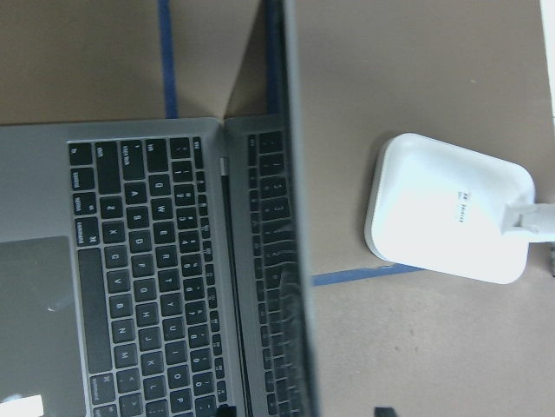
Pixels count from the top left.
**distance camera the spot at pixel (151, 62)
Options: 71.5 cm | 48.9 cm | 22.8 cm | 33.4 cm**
33.4 cm

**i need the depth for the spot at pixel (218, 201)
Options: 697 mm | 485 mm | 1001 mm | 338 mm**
338 mm

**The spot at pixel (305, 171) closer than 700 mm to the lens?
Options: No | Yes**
Yes

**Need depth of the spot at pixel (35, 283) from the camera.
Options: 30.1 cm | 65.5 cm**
30.1 cm

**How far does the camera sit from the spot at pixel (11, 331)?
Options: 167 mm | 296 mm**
296 mm

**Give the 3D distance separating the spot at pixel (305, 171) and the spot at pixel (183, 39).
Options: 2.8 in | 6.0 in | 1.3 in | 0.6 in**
6.0 in

